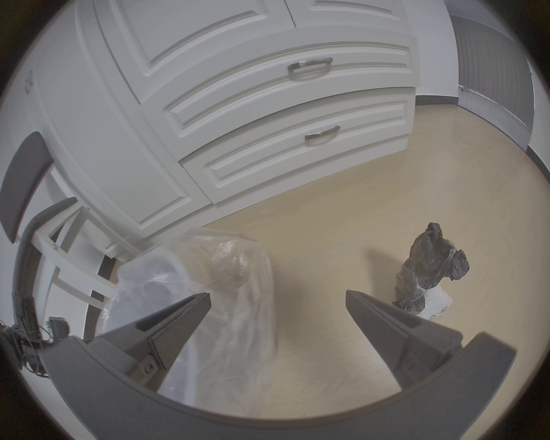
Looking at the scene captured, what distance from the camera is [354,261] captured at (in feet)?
1.00

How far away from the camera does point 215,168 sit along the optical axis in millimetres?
395

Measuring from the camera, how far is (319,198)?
45.6 centimetres

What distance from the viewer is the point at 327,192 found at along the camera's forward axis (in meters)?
0.46

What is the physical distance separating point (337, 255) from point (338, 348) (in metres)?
0.20

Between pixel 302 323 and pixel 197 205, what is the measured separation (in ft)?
1.52

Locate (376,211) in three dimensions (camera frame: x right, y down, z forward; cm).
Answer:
(27.8, -2.5, 35.9)

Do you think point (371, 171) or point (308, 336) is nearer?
point (308, 336)

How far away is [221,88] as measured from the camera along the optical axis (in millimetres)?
244

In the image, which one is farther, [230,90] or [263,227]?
[263,227]

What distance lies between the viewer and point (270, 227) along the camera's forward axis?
448 mm

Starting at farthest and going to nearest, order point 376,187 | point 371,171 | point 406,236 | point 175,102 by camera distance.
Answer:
1. point 371,171
2. point 376,187
3. point 406,236
4. point 175,102

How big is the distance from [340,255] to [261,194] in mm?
324

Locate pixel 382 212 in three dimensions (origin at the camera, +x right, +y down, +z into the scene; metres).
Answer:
(0.291, -0.020, 0.349)

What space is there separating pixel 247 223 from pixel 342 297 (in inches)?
13.85

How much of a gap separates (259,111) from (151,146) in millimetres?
300

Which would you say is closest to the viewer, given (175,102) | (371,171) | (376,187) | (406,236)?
(175,102)

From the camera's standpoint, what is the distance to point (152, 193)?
396mm

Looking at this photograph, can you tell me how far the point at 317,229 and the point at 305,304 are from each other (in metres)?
0.19

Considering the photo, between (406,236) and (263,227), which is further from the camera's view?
(263,227)

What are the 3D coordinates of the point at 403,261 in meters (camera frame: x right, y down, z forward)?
(0.282, 0.090, 0.259)

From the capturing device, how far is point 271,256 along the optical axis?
385 mm

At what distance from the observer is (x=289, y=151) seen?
0.41 m
